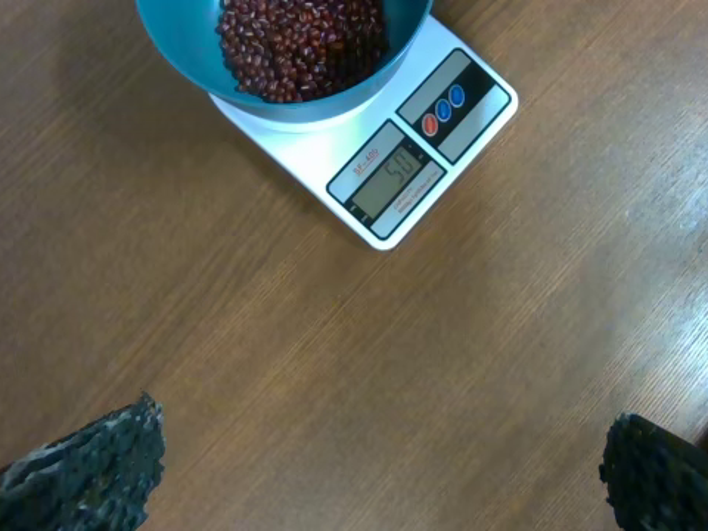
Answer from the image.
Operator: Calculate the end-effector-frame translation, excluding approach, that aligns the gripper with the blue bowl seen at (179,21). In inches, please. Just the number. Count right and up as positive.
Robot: [-5.0, +3.1]
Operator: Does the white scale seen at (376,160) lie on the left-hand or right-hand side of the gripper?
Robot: left
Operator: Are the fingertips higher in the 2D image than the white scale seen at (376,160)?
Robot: no
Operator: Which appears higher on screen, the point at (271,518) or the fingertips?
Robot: the fingertips
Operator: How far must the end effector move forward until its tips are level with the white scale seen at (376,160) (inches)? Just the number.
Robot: 10.3
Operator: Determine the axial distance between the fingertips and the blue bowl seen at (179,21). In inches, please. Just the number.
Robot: 9.9
